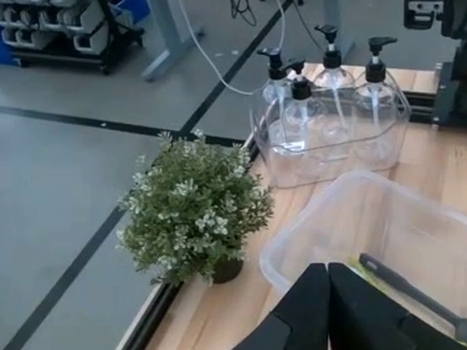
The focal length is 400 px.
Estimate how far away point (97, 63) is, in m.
2.847
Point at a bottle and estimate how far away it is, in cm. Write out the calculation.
Pixel: (334, 82)
Edges: (334, 27), (334, 143)
Span in the image = 143 - 27 = 116 px
Physical span ≈ 18.0 cm
Depth = focal length × physical span / span in the image = 400 × 18.0 / 116 = 62.1 cm
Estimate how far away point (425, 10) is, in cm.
49.5
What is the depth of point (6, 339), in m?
1.566
